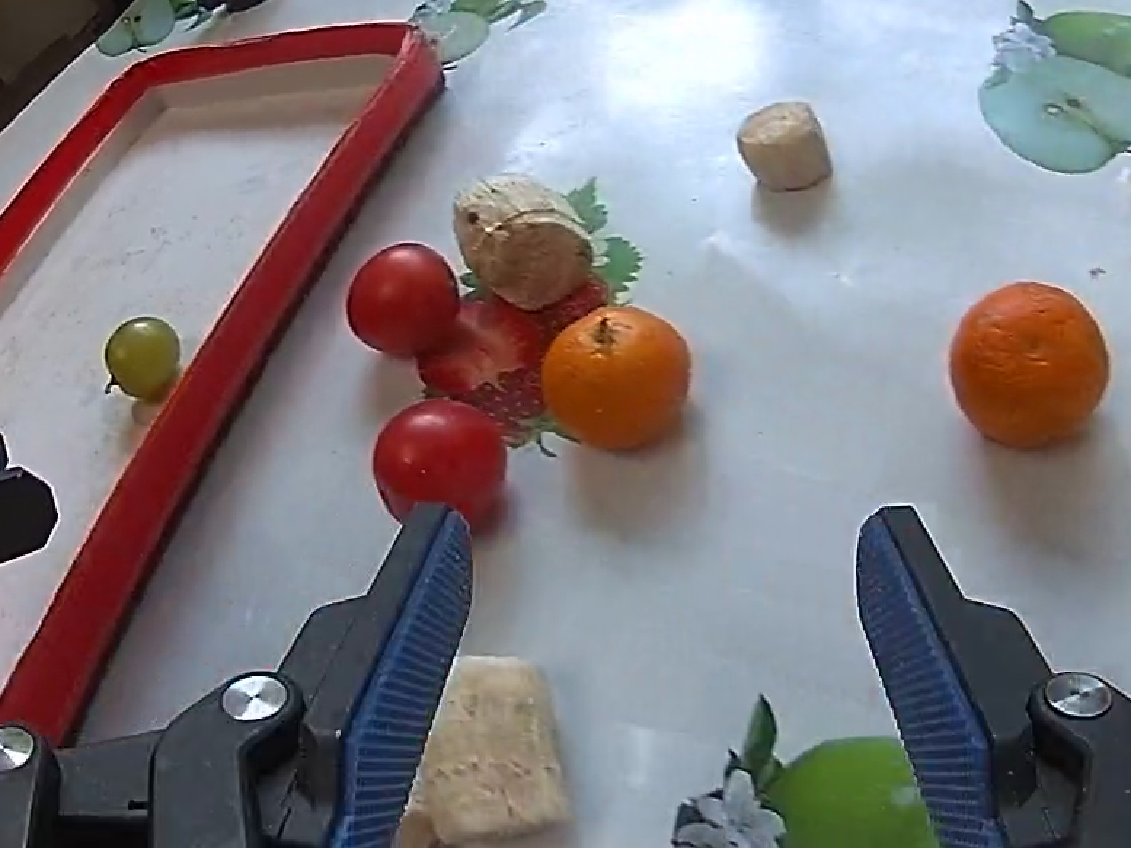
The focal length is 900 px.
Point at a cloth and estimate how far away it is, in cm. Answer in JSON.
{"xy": [489, 746], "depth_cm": 15.4}
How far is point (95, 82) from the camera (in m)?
0.46
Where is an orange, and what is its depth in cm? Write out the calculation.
Pixel: (614, 377)
Edge pixels: (541, 363), (689, 392)
Apparent size = sqrt((689 - 541)^2 + (392 - 363)^2) = 151 px
Physical size ≈ 3.6 cm
Distance from the camera = focal length * physical size / apparent size = 900 * 3.6 / 151 = 21.5 cm
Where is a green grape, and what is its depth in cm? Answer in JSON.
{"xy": [143, 354], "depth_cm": 26.2}
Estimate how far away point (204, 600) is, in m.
0.22
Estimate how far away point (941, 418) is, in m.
0.20
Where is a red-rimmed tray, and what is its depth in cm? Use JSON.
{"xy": [286, 252], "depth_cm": 27.1}
